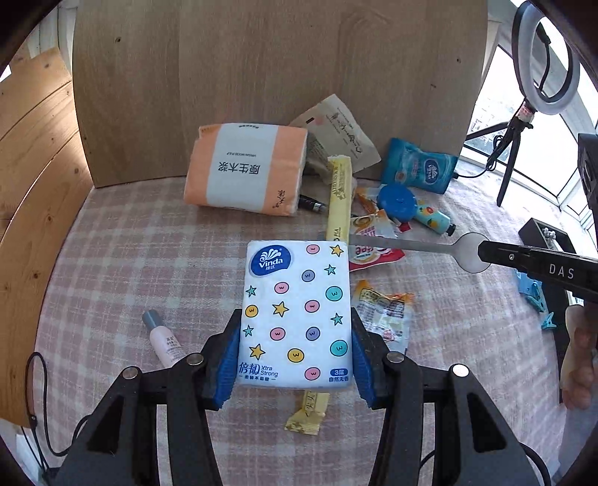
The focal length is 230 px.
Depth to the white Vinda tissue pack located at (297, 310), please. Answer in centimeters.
~9.7 centimeters

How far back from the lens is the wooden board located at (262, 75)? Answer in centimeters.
~18.5 centimeters

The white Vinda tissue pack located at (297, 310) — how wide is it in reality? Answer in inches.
~1.9 inches

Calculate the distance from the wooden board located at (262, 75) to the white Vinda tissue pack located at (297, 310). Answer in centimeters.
~23.0 centimeters

